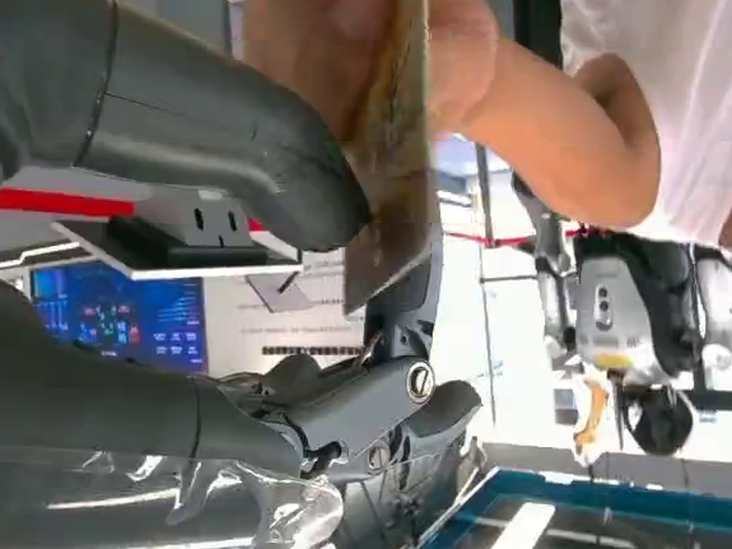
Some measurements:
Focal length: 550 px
Please verify whether the lens is less than 1 m from the spot at (597, 373).
=> No.
If I'm looking through this camera, how far away is the spot at (155, 7) (meters)?
=> Around 1.2 m.
How far is the spot at (155, 7) away from the spot at (320, 347) (meters)?
=> ~4.6 m
